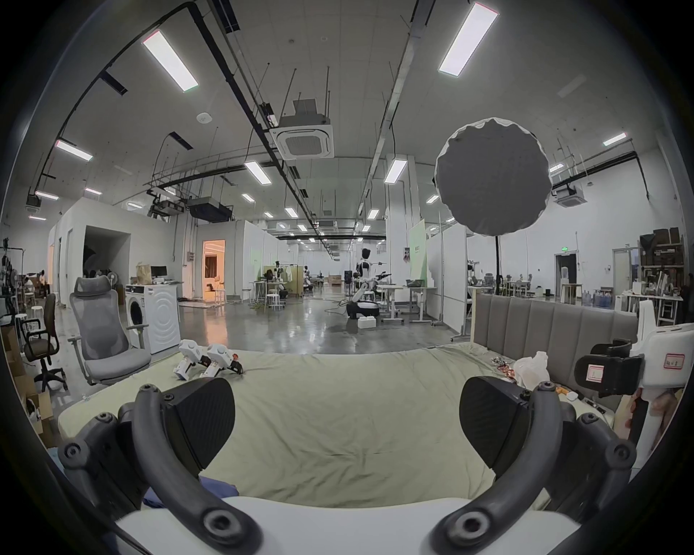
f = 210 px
Operator: Let me check the distance from point 423,185 to point 504,376. Use feet.
Robot: 23.9 feet
Operator: Let me check the distance from point 437,181 to point 285,205. Use feet.
Robot: 24.1 feet
Operator: Let me check the distance from point 419,233 to point 412,321. Use feet.
Robot: 6.4 feet
Operator: Point 419,233 or point 293,170, farther from camera?
Robot: point 293,170
Operator: How far is point 437,181 from where the picture was taken in feet?
Robot: 3.9 feet
Operator: What depth would a depth sensor at the camera report for point 285,205 in feet?
Robot: 24.7 feet
Operator: What depth would a depth sensor at the camera report for point 504,376 in feet?
Robot: 2.3 feet
